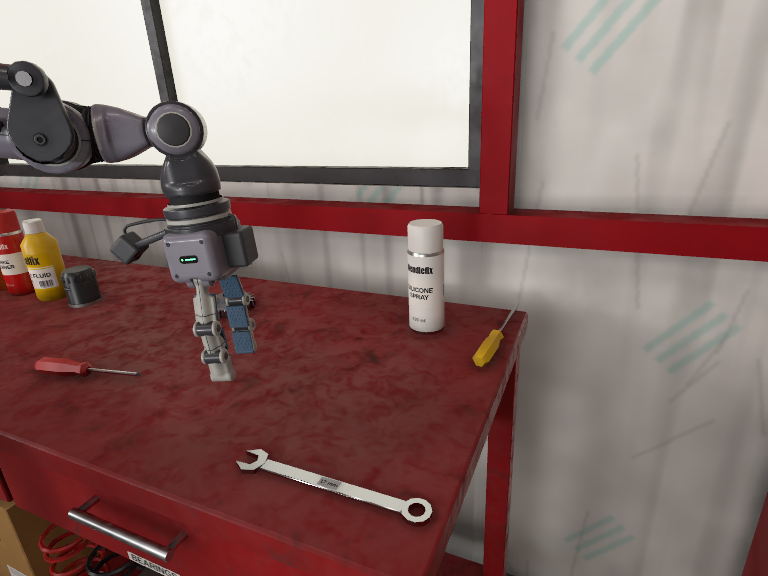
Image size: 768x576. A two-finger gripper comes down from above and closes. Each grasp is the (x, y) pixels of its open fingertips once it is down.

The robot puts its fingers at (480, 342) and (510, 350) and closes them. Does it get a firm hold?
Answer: Yes

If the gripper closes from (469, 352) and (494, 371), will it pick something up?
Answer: Yes

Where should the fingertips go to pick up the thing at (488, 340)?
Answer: [[473, 345], [503, 366]]

